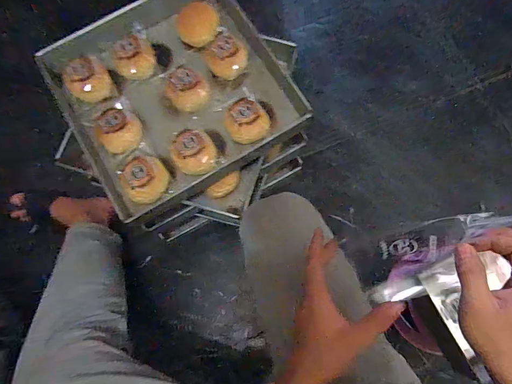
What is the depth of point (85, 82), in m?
0.647
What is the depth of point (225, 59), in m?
0.651
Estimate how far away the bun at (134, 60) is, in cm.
66.1
